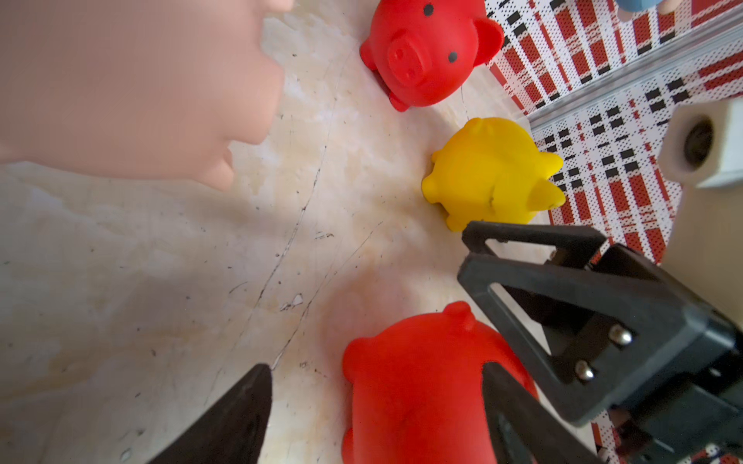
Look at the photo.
You point straight at the yellow piggy bank at [488, 182] after moving 102 millimetres to the right and 17 millimetres up.
Relative to the fingertips, the closer of the pale pink piggy bank at [135, 84] and the pig at [429, 41] is the pale pink piggy bank.
The approach depth from the fingertips to the yellow piggy bank at [488, 182] is about 165 millimetres.
